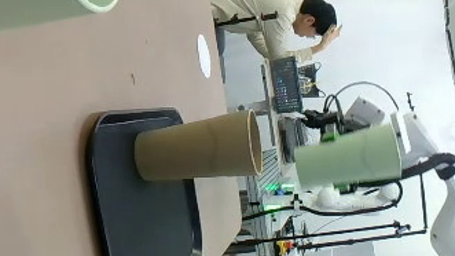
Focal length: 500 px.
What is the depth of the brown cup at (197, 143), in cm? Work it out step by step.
True size ~ 6.7 cm
Edge pixels: (196, 123), (199, 176)
Size in the image = sqrt((199 - 196)**2 + (176 - 123)**2) = 53 px
Distance from the camera = focal length * true size / size in the image = 500 * 6.7 / 53 = 63.2 cm
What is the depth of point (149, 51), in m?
0.761
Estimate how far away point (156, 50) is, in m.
0.790
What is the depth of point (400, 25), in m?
3.491
